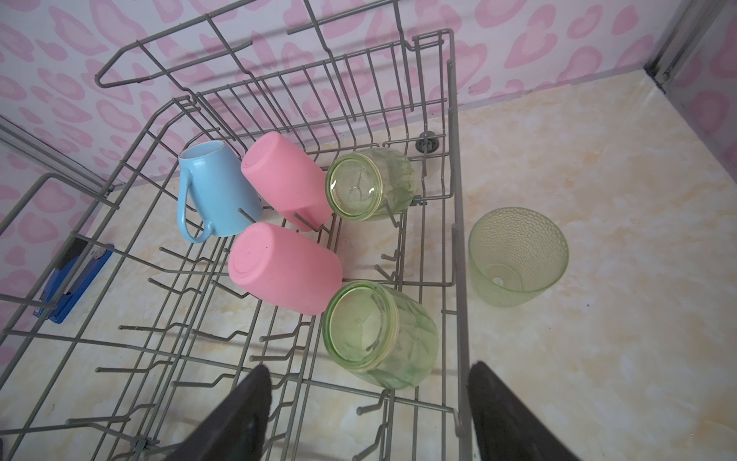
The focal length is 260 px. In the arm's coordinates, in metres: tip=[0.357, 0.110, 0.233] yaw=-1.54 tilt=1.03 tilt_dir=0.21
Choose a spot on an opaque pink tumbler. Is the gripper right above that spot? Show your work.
Opaque pink tumbler: at (282, 267)
Where the gripper would land: (415, 389)
Error right in the picture ≈ -0.103 m
Error up in the picture ≈ 0.090 m
Picture right, in the arm's axes = (cos(yaw), sin(yaw)) = (cos(-1.54), sin(-1.54)) = (0.031, -1.000)
Picture up, in the arm's axes = (-sin(yaw), cos(yaw)) = (1.000, 0.031)
Move = error right × picture right + error up × picture up = -0.103 × (0.031, -1.000) + 0.090 × (1.000, 0.031) = (0.087, 0.106) m
Target = tip + move = (0.357, 0.110) + (0.087, 0.106) = (0.444, 0.216) m
Length of the move = √(0.087² + 0.106²) = 0.137 m
Lined up (within 0.02 m)? 0.137 ≥ 0.02, so no
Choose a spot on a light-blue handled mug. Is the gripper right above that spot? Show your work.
Light-blue handled mug: at (213, 181)
Where the gripper would land: (415, 389)
Error right in the picture ≈ -0.221 m
Error up in the picture ≈ 0.216 m
Picture right, in the arm's axes = (cos(yaw), sin(yaw)) = (cos(-1.54), sin(-1.54)) = (0.031, -1.000)
Picture up, in the arm's axes = (-sin(yaw), cos(yaw)) = (1.000, 0.031)
Move = error right × picture right + error up × picture up = -0.221 × (0.031, -1.000) + 0.216 × (1.000, 0.031) = (0.209, 0.228) m
Target = tip + move = (0.357, 0.110) + (0.209, 0.228) = (0.566, 0.338) m
Length of the move = √(0.209² + 0.228²) = 0.309 m
Lined up (within 0.02 m)? 0.309 ≥ 0.02, so no
